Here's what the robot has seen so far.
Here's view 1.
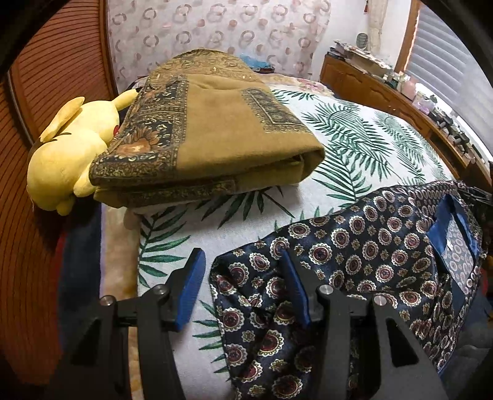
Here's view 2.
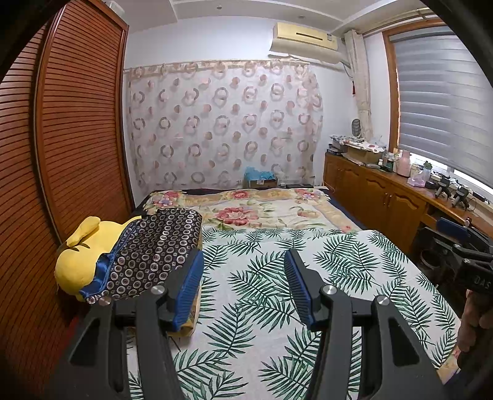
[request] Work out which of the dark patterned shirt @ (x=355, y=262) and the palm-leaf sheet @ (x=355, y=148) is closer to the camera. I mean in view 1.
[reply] The dark patterned shirt is closest.
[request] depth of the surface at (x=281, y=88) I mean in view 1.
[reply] It's about 106.3 cm away.
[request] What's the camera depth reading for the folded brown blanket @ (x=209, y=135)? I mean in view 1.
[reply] Approximately 12.4 cm.
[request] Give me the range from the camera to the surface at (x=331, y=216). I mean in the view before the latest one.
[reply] I'd estimate 13.5 cm.
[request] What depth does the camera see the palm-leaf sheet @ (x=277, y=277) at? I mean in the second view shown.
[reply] That's 37.3 cm.
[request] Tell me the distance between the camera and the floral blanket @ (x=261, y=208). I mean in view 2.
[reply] The floral blanket @ (x=261, y=208) sits about 129.8 cm away.
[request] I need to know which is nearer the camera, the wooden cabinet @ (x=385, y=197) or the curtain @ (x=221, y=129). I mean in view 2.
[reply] The wooden cabinet sits closer.
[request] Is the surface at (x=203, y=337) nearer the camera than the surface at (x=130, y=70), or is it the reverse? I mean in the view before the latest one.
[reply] The surface at (x=203, y=337), it seems.
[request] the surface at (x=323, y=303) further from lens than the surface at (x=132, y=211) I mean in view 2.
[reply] no
